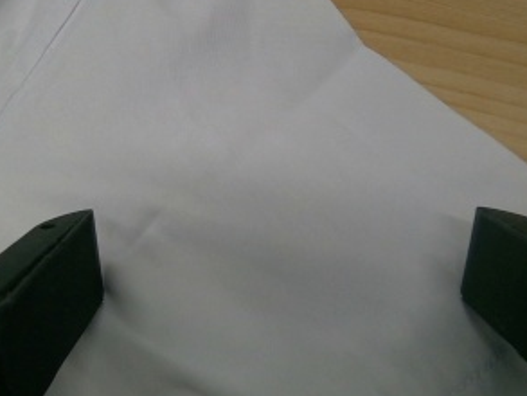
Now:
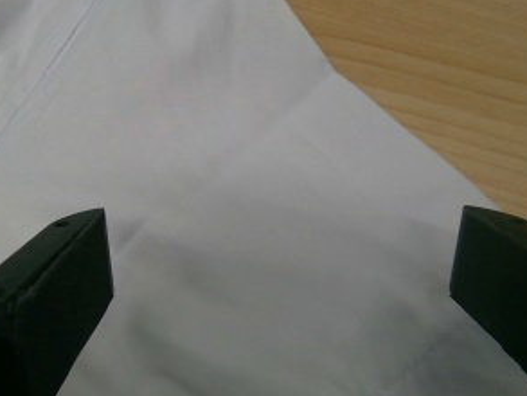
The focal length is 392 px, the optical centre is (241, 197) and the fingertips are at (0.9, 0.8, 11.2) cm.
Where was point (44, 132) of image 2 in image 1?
[44, 115]
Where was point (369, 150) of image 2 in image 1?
[408, 130]
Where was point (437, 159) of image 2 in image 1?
[486, 138]
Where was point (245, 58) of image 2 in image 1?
[265, 32]
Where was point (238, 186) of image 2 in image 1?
[261, 172]
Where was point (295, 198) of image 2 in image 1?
[326, 185]
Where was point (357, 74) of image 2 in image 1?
[387, 48]
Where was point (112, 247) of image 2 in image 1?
[114, 244]
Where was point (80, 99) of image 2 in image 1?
[83, 79]
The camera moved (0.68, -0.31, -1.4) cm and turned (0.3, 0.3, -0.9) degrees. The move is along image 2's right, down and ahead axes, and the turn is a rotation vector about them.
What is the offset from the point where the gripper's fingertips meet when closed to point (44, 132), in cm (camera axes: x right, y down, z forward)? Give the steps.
Match in image 1: (44, 115)
Lens distortion: small
Corrected for the turn = (44, 115) rotated by (-0.3, -0.3, 0.9) degrees = (43, 114)
Parallax in y = 114 - 132 = -18 px
Pixels from centre = 114 - 197 = -83 px
Depth = (focal length * move down - pixels from centre * move ahead) / parallax = (392 * (-0.31) - (-83) * (-1.4)) / (-18) = (-121.52 - 116.2) / (-18) = -237.72 / (-18) = 13.2 cm
Right of the camera = (x - centre x) * depth / focal length = (44 - 241) * 13.2 / 392 = -6.6 cm
Down from the camera = (y - centre y) * depth / focal length = (132 - 197) * 13.2 / 392 = -2.2 cm
Offset = (right, down, depth) - fingertips = (-6.6, -2.2, 13.2) - (0.9, 0.8, 11.2) = (-7.5, -3.0, 2.0) cm
Is that point where the fingertips would close? no
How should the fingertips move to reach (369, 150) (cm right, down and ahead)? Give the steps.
Match in image 1: (408, 130)
Lens distortion: small
Corrected for the turn = (408, 130) rotated by (-0.3, -0.3, 0.9) degrees = (406, 135)
Parallax in x = 406 - 369 = 37 px
Pixels from centre = 406 - 241 = 165 px
Depth = (focal length * move right - pixels from centre * move ahead) / parallax = (392 * 0.68 - 165 * (-1.4)) / 37 = (266.56 - (-231)) / 37 = 497.56 / 37 = 13.4 cm
Right of the camera = (x - centre x) * depth / focal length = (369 - 241) * 13.4 / 392 = 4.4 cm
Down from the camera = (y - centre y) * depth / focal length = (150 - 197) * 13.4 / 392 = -1.6 cm
Offset = (right, down, depth) - fingertips = (4.4, -1.6, 13.4) - (0.9, 0.8, 11.2) = (3.5, -2.4, 2.2) cm
Is that point where the fingertips would close? no
